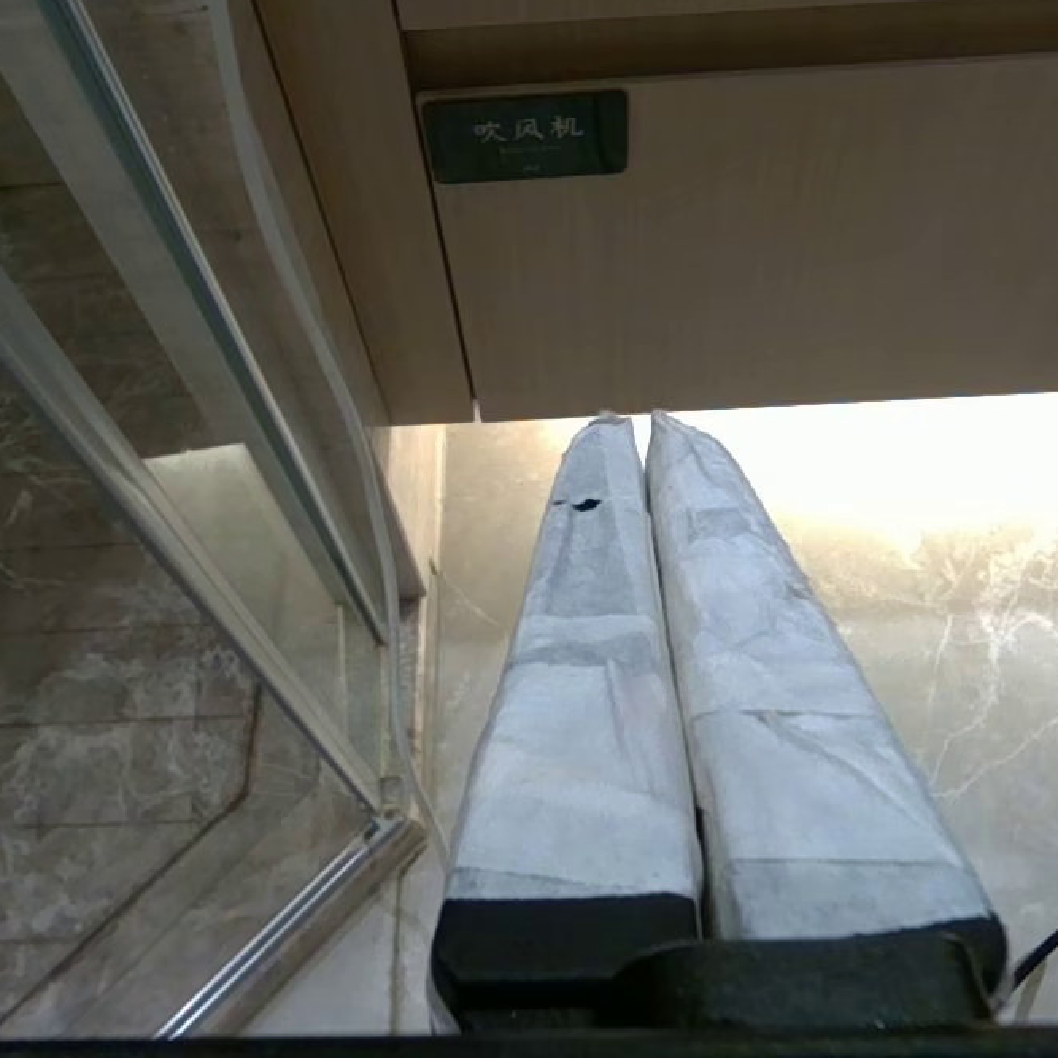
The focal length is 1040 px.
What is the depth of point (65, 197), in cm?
33.7
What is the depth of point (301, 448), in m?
0.584
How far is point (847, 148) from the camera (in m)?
0.518
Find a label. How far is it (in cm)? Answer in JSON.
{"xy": [523, 135], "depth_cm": 50.1}
